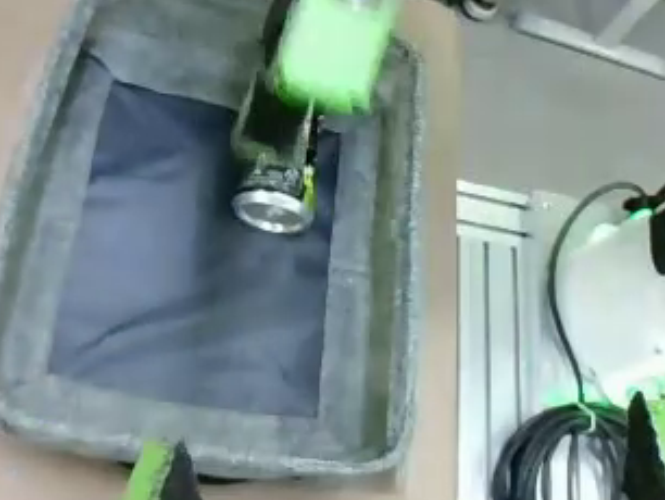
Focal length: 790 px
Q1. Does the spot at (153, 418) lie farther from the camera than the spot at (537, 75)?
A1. no

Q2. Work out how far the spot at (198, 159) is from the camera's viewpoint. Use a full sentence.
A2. The depth of the spot at (198, 159) is 0.480 meters.

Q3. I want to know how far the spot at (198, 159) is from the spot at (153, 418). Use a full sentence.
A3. In the real scene, the spot at (198, 159) and the spot at (153, 418) are separated by 0.161 meters, point to point.

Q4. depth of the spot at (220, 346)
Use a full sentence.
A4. Measured from the camera, the spot at (220, 346) is 0.443 meters away.

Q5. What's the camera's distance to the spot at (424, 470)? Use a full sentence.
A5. The estimated depth of the spot at (424, 470) from the camera is 0.448 meters.

